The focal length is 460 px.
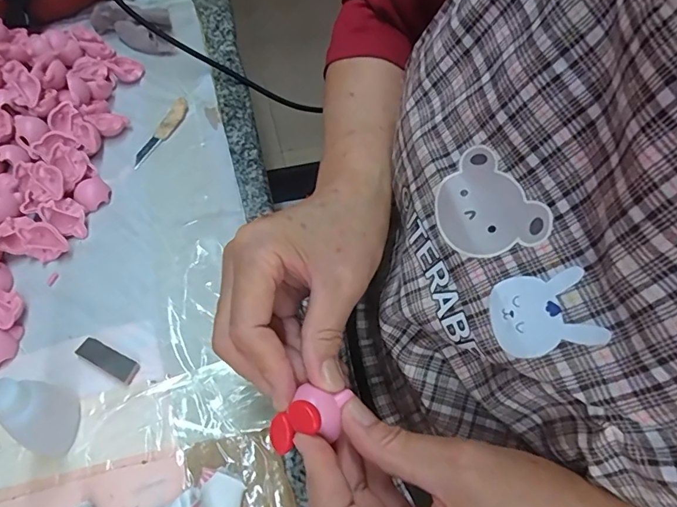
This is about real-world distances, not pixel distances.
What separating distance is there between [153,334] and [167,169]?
15.8cm

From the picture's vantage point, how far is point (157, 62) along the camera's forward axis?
47.7 centimetres

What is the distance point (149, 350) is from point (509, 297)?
0.217m

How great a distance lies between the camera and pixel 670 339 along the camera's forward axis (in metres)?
0.158

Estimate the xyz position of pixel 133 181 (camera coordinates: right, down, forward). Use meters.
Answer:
(-0.173, -0.061, 0.375)

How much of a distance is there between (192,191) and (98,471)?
21.5cm

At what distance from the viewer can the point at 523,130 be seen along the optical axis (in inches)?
7.90

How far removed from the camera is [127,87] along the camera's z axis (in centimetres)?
44.5

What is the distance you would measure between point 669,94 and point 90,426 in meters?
0.305

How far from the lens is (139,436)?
0.258 metres

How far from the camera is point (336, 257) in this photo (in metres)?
0.226

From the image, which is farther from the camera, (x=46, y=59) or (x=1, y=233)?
(x=46, y=59)

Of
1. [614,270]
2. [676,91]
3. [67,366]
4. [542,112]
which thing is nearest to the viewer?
[676,91]

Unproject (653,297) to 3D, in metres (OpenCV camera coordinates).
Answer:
(0.101, 0.015, 0.163)

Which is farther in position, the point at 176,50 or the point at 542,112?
the point at 176,50

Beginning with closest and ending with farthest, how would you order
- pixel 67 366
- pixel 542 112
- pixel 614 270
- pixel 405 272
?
1. pixel 614 270
2. pixel 542 112
3. pixel 405 272
4. pixel 67 366

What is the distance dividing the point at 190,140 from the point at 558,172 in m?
0.313

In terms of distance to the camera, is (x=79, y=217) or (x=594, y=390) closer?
(x=594, y=390)

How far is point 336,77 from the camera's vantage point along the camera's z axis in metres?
0.343

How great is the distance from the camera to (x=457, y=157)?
0.225m

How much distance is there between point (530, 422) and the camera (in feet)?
0.705

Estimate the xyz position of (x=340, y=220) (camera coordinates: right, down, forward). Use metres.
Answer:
(0.000, -0.016, 0.235)

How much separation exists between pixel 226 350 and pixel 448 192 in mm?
129
